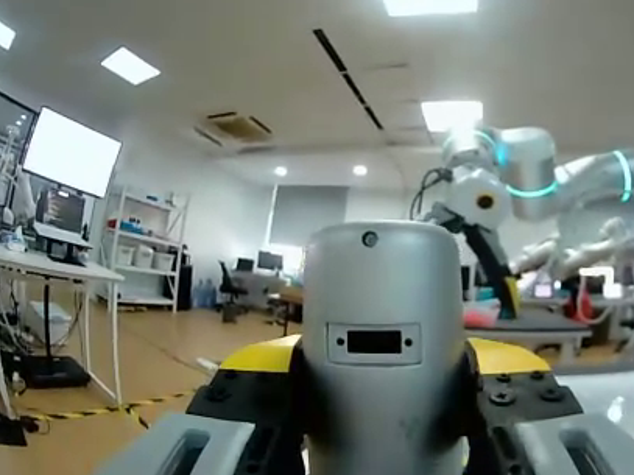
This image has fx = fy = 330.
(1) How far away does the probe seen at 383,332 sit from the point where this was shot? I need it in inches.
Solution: 3.2 in
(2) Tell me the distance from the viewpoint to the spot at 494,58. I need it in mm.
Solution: 2002 mm
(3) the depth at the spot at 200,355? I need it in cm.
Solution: 274.7 cm
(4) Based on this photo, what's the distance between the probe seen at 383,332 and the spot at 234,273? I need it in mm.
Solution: 5518 mm
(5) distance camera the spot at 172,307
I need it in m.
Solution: 4.465 m
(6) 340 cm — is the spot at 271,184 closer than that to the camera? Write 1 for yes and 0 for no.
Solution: 0
